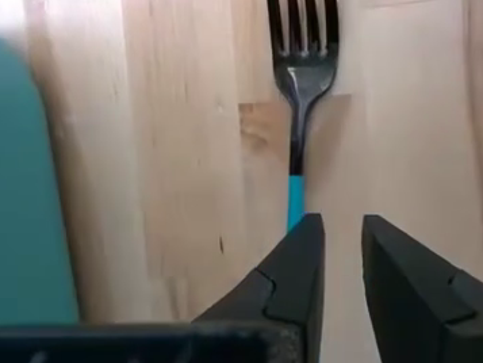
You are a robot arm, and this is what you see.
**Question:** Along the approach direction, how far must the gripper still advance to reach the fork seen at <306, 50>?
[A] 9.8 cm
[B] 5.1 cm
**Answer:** B

